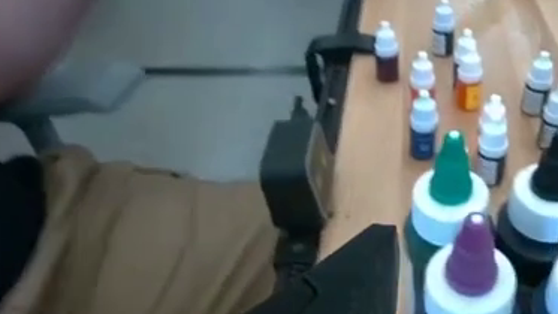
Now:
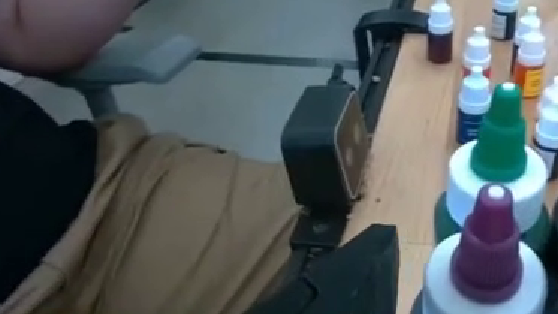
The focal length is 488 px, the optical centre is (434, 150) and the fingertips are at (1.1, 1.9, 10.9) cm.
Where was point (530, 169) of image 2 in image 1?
[475, 191]
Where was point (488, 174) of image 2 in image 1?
[444, 200]
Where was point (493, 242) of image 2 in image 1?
[476, 252]
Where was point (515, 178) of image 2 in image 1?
[465, 200]
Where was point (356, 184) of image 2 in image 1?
[327, 204]
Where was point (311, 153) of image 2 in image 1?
[287, 183]
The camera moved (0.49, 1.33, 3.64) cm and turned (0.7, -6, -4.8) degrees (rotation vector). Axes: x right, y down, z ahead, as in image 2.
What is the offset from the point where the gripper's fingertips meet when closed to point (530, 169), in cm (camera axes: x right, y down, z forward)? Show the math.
Same point in image 1: (475, 191)
Lens distortion: small
Corrected for the turn = (475, 191) rotated by (-0.7, 6, 4.8) degrees = (523, 203)
Disparity in y = 203 - 169 = 34 px
Pixels from centre = 203 - 150 = 53 px
Depth = (focal length × move down - pixels from centre × move ahead) / disparity = (488 × 1.33 - 53 × 3.64) / 34 = (649.04 - 192.92) / 34 = 456.12 / 34 = 13.4 cm
Right of the camera = (x - centre x) × depth / focal length = (530 - 434) × 13.4 / 488 = 2.6 cm
Down from the camera = (y - centre y) × depth / focal length = (169 - 150) × 13.4 / 488 = 0.5 cm
From the fingertips = (right, down, depth) - fingertips = (2.6, 0.5, 13.4) - (1.1, 1.9, 10.9) = (1.5, -1.4, 2.5) cm
Would closing now pinch that exact spot? no
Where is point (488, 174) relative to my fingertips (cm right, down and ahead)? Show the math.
Same point in image 1: (444, 200)
Lens distortion: small
Corrected for the turn = (444, 200) rotated by (-0.7, 6, 4.8) degrees = (491, 209)
Disparity in y = 209 - 174 = 35 px
Pixels from centre = 209 - 150 = 59 px
Depth = (focal length × move down - pixels from centre × move ahead) / disparity = (488 × 1.33 - 59 × 3.64) / 35 = (649.04 - 214.76) / 35 = 434.28 / 35 = 12.4 cm
Right of the camera = (x - centre x) × depth / focal length = (488 - 434) × 12.4 / 488 = 1.4 cm
Down from the camera = (y - centre y) × depth / focal length = (174 - 150) × 12.4 / 488 = 0.6 cm
From the fingertips = (right, down, depth) - fingertips = (1.4, 0.6, 12.4) - (1.1, 1.9, 10.9) = (0.3, -1.3, 1.5) cm
Would closing now pinch that exact spot? no
